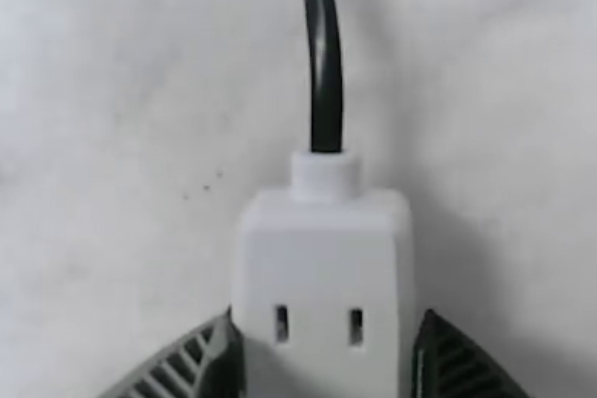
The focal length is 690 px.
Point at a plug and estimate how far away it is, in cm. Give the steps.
Position in the image: (323, 278)
Edge pixels: (234, 317), (415, 317)
Apparent span = 415 - 234 = 181 px
Actual span ~ 2.9 cm
Depth = focal length * actual span / apparent span = 690 * 2.9 / 181 = 11.1 cm
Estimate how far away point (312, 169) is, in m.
0.110
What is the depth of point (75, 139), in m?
0.143
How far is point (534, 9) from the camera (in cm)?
11.2
